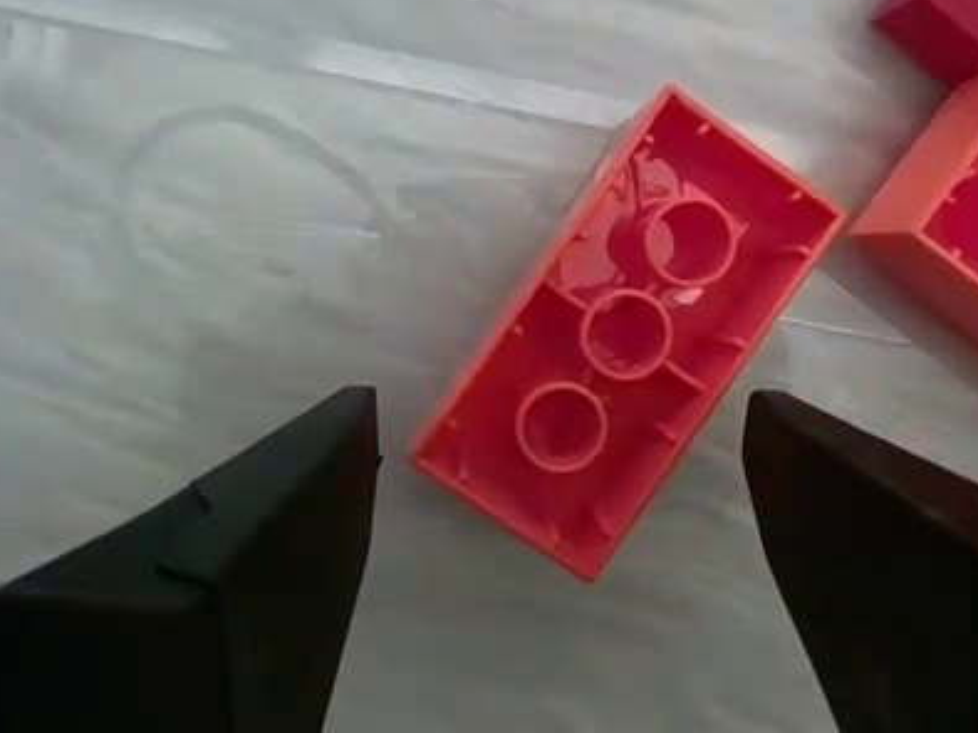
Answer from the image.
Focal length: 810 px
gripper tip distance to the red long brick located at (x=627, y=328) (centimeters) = 1.8
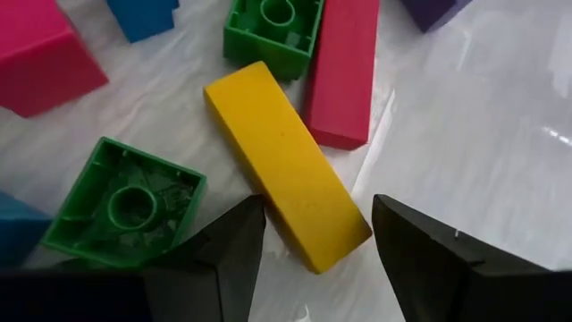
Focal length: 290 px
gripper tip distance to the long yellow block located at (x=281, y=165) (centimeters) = 2.2
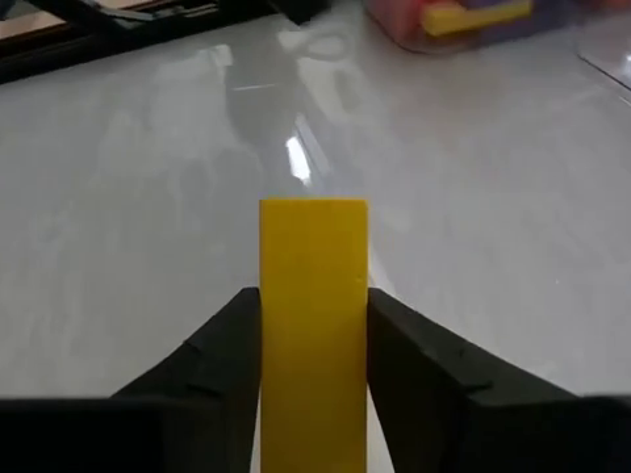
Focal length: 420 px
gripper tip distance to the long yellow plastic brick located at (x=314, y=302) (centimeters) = 1.2
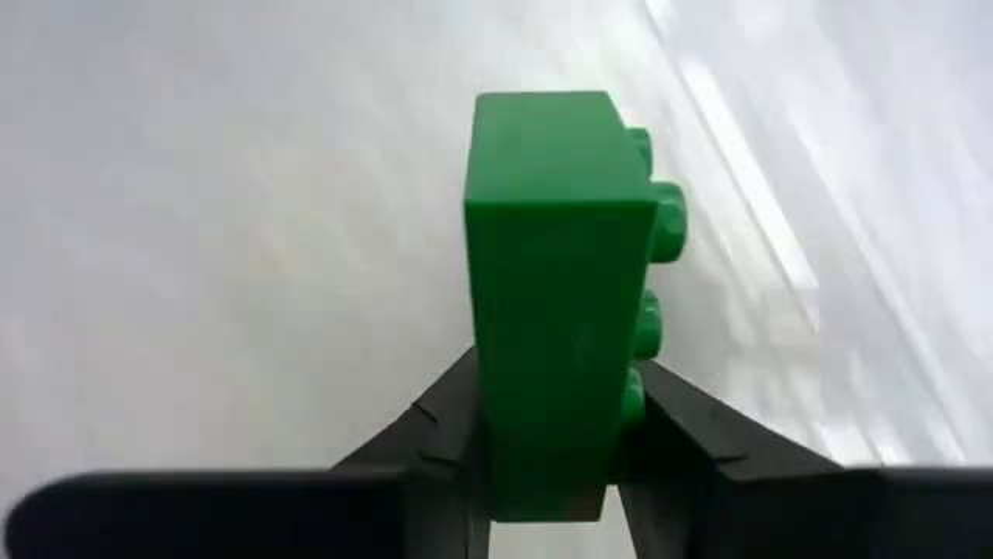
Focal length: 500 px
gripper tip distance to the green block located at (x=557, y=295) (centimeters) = 5.2
